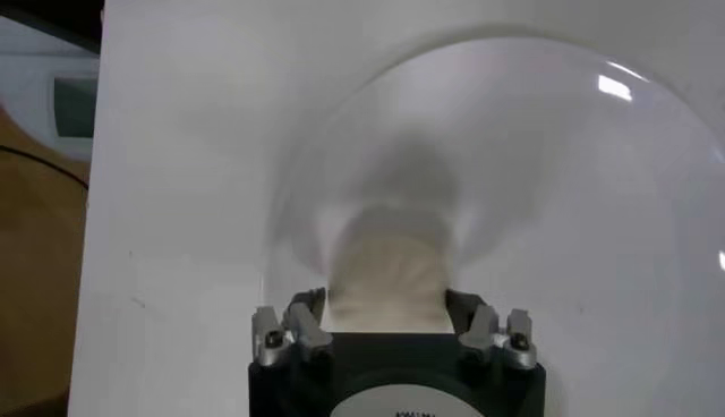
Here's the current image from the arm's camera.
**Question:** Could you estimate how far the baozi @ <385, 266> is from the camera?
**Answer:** About 25.7 centimeters.

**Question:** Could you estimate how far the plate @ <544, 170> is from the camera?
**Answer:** About 25.1 centimeters.

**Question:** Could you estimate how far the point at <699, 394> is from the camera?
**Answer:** About 24.9 centimeters.

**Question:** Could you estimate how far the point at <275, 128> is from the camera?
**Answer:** About 26.3 centimeters.

